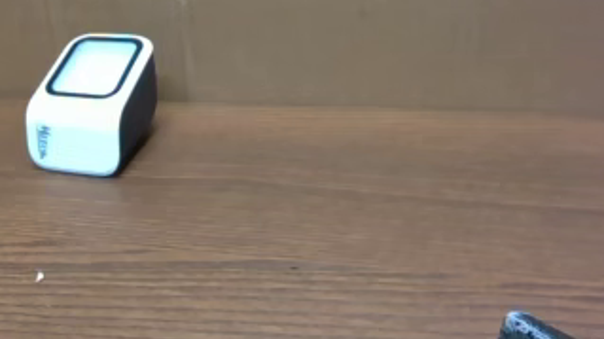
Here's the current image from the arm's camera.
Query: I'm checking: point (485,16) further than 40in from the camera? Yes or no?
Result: no
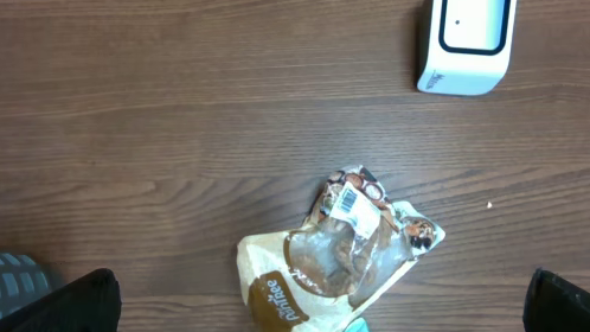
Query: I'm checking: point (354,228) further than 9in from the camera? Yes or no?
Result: yes
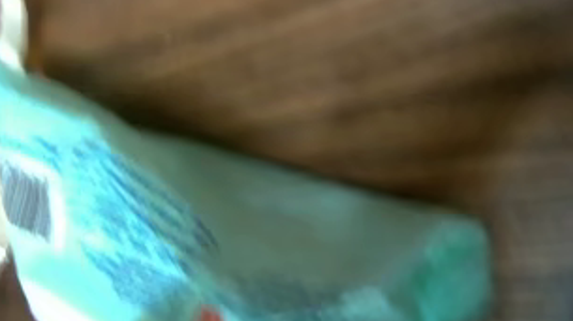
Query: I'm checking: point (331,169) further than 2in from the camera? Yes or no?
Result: yes
